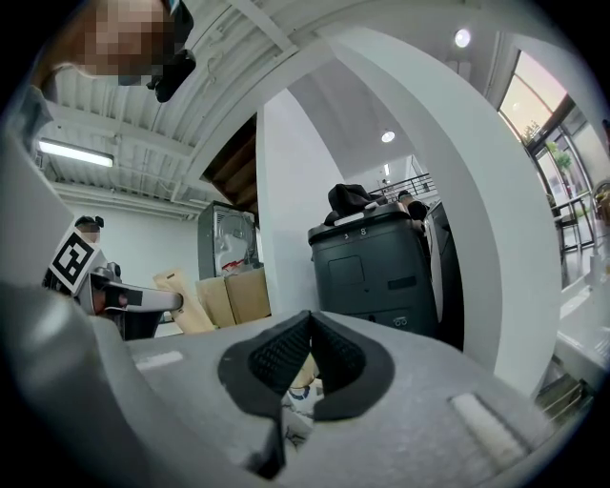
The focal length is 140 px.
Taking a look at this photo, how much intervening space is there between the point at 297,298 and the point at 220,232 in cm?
112.8

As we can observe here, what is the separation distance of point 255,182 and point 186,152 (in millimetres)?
1079

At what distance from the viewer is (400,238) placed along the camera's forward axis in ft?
1.792

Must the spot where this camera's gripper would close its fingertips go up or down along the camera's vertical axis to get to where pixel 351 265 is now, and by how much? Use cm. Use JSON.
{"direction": "down", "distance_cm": 6.1}

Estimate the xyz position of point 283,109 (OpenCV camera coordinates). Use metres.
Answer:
(-0.312, -1.638, 1.424)

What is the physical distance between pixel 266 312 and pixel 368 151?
680.2cm

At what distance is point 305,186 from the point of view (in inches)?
52.16

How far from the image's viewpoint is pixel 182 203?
2.102 metres

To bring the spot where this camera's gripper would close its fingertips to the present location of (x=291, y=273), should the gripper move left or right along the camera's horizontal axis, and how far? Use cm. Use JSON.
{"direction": "left", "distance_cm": 9.6}

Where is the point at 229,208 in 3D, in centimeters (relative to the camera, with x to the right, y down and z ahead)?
(-93.4, -37.3, 155.4)

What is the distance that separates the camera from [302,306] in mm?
843

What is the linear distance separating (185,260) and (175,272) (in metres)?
3.201

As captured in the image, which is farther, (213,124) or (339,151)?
(339,151)

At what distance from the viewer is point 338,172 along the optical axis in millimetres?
3057

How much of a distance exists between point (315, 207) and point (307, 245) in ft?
1.644

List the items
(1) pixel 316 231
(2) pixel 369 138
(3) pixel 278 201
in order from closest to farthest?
(1) pixel 316 231 < (3) pixel 278 201 < (2) pixel 369 138

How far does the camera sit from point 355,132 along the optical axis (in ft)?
15.310

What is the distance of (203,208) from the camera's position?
2.478 m

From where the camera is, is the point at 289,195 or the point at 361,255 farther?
the point at 289,195

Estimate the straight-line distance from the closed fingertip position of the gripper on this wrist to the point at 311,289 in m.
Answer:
0.912

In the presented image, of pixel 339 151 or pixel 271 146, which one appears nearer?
pixel 271 146

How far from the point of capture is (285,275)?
2.601ft

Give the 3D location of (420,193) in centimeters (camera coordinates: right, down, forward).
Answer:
(472.3, -197.2, 500.8)

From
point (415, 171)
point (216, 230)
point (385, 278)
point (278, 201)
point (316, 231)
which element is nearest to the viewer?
point (385, 278)

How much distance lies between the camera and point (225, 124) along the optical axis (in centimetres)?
115.3

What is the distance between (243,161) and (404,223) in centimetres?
208.0

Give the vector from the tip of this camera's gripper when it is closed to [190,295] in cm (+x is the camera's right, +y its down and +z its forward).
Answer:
(-17.3, 3.2, 6.8)
